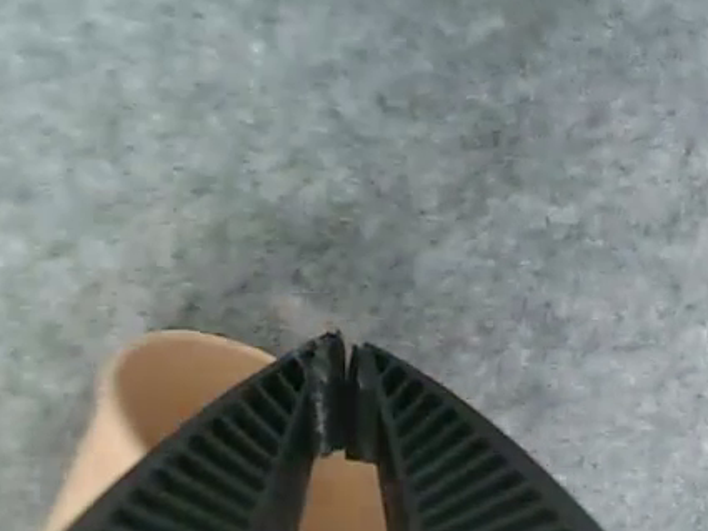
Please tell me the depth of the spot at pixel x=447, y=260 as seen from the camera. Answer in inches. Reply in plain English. Relative to the camera, the spot at pixel x=447, y=260 sits at a depth of 7.7 in.
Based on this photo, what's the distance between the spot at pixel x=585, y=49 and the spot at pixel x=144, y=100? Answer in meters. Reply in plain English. The distance separating the spot at pixel x=585, y=49 and the spot at pixel x=144, y=100 is roughly 0.113 m.
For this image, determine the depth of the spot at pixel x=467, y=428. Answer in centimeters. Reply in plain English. The spot at pixel x=467, y=428 has a depth from the camera of 10.8 cm.
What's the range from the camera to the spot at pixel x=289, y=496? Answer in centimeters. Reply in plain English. The range from the camera to the spot at pixel x=289, y=496 is 10.6 cm.
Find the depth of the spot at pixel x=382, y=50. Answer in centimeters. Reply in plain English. The distance from the camera to the spot at pixel x=382, y=50 is 18.9 cm.
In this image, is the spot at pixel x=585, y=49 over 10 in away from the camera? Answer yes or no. no
